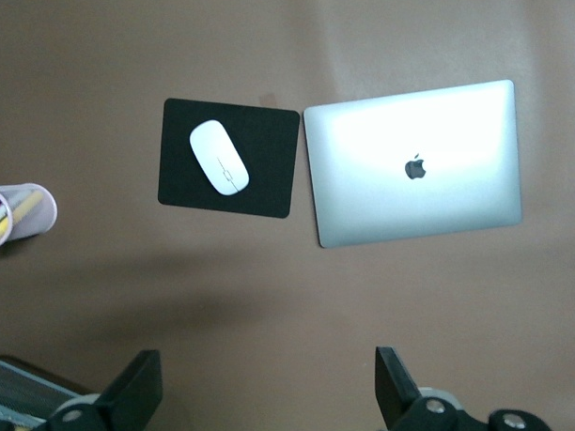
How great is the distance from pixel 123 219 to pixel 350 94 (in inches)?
15.66

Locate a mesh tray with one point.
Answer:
(13, 377)

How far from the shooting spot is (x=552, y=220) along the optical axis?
53.5cm

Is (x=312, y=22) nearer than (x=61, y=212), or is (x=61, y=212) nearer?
(x=312, y=22)

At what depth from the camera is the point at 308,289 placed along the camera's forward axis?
570mm

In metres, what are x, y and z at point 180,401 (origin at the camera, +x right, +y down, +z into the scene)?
(-0.178, 0.311, 0.603)

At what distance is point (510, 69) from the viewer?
0.515 meters

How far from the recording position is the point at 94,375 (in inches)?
23.88

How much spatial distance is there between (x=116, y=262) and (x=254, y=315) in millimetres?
235

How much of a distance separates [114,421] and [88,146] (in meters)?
0.544

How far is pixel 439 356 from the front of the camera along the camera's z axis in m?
0.569

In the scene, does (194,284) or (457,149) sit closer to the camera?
(457,149)

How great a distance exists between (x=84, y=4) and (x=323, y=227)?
48.5 cm

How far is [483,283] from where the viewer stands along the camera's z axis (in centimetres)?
55.3

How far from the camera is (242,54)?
1.755ft

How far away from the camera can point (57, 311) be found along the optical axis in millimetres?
598

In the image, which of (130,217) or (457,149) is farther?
(130,217)

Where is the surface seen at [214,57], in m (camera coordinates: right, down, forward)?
(-0.107, -0.232, 0.538)
